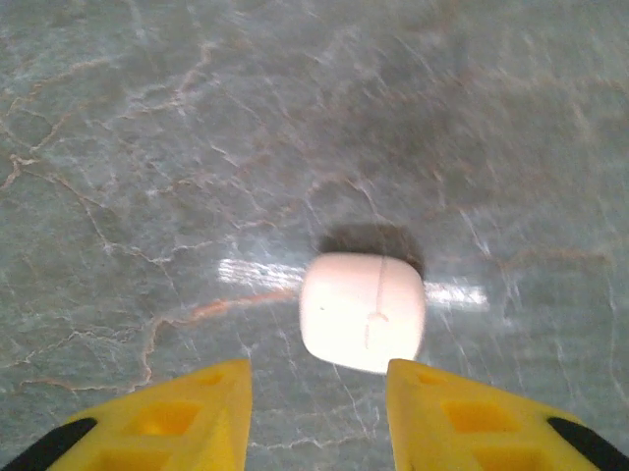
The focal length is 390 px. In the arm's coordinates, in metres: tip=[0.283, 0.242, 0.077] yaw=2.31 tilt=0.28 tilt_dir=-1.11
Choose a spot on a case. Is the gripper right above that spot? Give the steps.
Case: at (362, 312)
Going straight down, the gripper lands at: (351, 294)
Gap right in the picture ~ 0.004 m
Gap up in the picture ~ -0.006 m
Picture right, in the arm's axes = (cos(yaw), sin(yaw)) = (cos(2.31), sin(2.31)) = (-0.674, 0.739)
Picture up, in the arm's axes = (-sin(yaw), cos(yaw)) = (-0.739, -0.674)
Move = gap right * picture right + gap up * picture up = 0.004 * (-0.674, 0.739) + (-0.006) * (-0.739, -0.674) = (0.002, 0.007) m
Goal = tip + move = (0.283, 0.242) + (0.002, 0.007) = (0.285, 0.249) m
Distance to move = sqrt(0.002**2 + 0.007**2) = 0.007 m
Lined up (within 0.02 m)? 0.007 < 0.02, so yes
